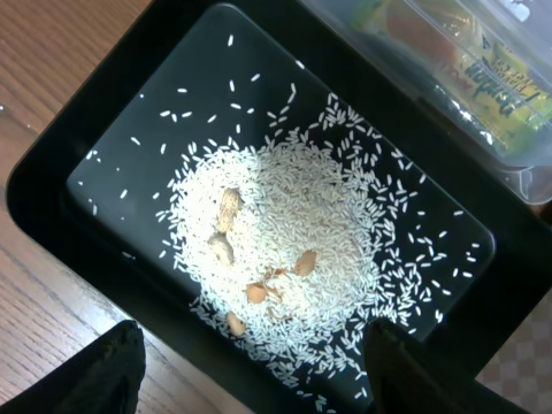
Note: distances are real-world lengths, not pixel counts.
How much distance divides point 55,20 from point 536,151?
0.305 m

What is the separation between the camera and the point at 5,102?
222mm

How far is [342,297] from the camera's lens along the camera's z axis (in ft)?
0.811

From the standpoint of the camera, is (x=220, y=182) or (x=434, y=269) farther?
(x=434, y=269)

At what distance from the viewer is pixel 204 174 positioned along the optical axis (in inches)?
9.22

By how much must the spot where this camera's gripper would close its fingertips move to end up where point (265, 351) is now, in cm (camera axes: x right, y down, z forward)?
(0.0, 6.1, 15.1)

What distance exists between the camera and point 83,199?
22.7cm

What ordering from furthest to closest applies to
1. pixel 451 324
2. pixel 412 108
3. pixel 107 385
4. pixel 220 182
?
pixel 451 324, pixel 220 182, pixel 412 108, pixel 107 385

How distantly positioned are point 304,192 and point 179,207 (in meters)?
0.079

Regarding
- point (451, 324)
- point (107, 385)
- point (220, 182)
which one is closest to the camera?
point (107, 385)

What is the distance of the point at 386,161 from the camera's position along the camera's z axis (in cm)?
24.9

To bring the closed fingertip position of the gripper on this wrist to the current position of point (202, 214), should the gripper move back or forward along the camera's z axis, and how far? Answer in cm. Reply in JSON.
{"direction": "forward", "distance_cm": 14.0}

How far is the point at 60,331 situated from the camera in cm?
23.2

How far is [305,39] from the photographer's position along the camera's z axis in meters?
0.220

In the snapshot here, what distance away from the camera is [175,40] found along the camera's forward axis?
0.227 m

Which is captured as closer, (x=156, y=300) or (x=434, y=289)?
(x=156, y=300)

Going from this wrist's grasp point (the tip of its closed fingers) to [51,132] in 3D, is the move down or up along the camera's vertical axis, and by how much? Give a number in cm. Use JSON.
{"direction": "up", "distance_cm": 7.2}

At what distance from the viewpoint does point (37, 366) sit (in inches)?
9.10

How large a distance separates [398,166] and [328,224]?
0.061 m

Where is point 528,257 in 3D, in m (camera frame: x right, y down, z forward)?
(0.155, 0.031, 0.238)

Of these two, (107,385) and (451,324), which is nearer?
(107,385)

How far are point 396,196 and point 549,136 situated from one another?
0.085m

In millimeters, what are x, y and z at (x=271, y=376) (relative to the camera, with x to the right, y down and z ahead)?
(-3, 112, 246)

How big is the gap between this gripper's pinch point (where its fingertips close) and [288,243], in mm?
145

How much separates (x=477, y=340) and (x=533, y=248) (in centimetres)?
6.5

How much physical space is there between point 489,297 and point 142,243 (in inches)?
8.89

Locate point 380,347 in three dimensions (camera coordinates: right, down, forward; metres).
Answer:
(0.024, 0.033, 0.089)
